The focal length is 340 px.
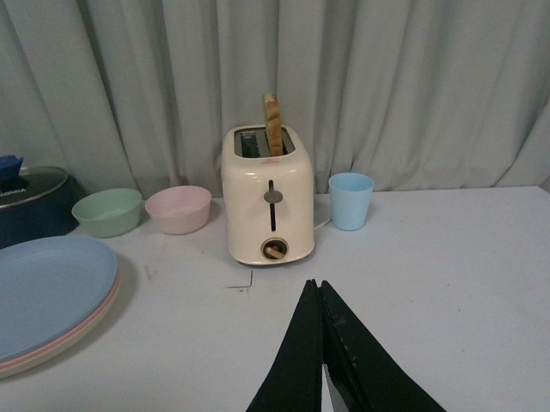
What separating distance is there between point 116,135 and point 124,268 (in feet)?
0.861

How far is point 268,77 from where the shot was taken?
0.582 m

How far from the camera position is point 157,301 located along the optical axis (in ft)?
1.526

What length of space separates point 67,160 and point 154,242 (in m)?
0.251

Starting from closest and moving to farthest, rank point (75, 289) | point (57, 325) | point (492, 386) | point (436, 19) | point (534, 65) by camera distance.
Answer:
point (492, 386)
point (57, 325)
point (75, 289)
point (436, 19)
point (534, 65)

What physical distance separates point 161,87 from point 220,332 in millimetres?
415

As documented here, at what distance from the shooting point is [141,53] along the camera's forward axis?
54.5cm

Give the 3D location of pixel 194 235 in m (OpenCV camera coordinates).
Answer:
(-0.142, 0.045, 0.601)

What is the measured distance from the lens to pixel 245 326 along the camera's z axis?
0.423 meters

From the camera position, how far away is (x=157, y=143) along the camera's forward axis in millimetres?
647

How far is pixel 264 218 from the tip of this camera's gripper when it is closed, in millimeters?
367

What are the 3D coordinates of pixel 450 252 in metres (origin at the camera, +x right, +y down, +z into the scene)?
(0.280, 0.068, 0.544)

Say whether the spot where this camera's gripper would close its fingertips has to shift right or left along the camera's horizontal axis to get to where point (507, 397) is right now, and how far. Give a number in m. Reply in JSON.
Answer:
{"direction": "right", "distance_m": 0.225}

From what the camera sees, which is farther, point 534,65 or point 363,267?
point 534,65

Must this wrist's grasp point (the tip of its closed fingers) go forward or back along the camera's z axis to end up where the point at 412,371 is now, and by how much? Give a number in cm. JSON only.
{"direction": "forward", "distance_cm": 26.8}

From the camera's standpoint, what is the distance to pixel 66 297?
464 mm

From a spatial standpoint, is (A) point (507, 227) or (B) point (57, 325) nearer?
(B) point (57, 325)

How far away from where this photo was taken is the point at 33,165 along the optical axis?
65.9cm

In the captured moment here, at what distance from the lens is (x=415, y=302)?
1.495 ft

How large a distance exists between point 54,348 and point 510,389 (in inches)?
18.97

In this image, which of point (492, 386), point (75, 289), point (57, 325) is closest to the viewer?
point (492, 386)

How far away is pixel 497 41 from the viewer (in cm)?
55.5

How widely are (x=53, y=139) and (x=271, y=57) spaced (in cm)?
43.2

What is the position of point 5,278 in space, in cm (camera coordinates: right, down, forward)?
(-39.5, 10.0, 49.6)

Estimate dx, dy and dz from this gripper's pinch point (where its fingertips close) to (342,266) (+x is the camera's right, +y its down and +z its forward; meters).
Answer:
(0.094, 0.063, 0.420)

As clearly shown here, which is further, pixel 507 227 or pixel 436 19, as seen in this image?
pixel 507 227

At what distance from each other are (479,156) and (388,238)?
282 mm
